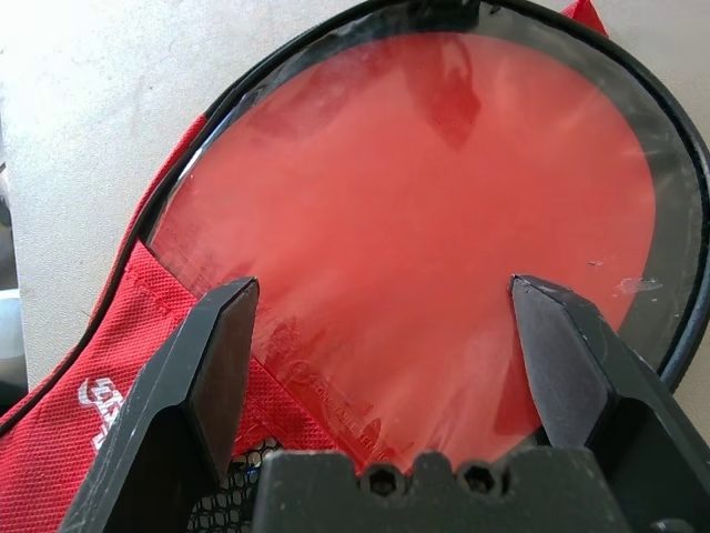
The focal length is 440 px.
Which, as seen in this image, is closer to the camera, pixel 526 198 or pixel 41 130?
pixel 526 198

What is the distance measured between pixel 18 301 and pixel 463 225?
17.4cm

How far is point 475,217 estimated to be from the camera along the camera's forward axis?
14.5 cm

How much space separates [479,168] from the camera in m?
0.151

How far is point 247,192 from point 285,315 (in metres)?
0.050

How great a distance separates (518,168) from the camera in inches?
5.85

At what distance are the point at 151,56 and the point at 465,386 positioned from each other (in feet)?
0.705

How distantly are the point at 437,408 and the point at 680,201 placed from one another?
9.3 cm

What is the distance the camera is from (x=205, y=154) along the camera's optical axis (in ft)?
0.544

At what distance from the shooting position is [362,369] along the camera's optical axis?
13.1cm

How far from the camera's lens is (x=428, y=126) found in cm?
16.0

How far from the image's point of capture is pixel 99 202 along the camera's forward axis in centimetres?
18.4

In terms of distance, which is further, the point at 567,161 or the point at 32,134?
the point at 32,134

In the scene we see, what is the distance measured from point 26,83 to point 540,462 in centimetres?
29.7

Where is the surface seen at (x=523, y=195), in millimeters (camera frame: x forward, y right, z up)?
(145, 58, 23)

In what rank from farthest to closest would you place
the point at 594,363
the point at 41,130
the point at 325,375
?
the point at 41,130 → the point at 325,375 → the point at 594,363

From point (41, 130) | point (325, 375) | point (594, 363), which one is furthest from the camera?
point (41, 130)

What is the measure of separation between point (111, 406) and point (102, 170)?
11.5 cm

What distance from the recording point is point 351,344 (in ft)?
0.441

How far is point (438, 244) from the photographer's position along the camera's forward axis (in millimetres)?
143

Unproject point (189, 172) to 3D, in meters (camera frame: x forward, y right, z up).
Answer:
(0.164, -0.060, 0.035)

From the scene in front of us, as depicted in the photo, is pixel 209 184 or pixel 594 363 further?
pixel 209 184

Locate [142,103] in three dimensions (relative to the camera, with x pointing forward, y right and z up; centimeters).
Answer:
(20.5, -9.8, 7.6)
